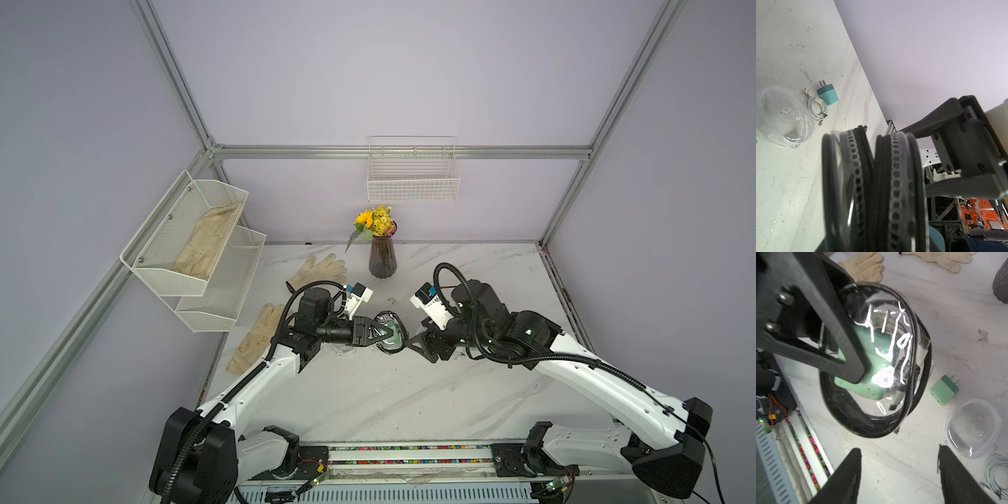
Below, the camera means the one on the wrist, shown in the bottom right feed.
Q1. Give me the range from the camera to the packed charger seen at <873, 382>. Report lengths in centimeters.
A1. 10.2 cm

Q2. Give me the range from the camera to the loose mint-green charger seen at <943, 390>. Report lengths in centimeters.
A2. 28.9 cm

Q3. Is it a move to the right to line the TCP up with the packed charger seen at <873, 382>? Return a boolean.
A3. false

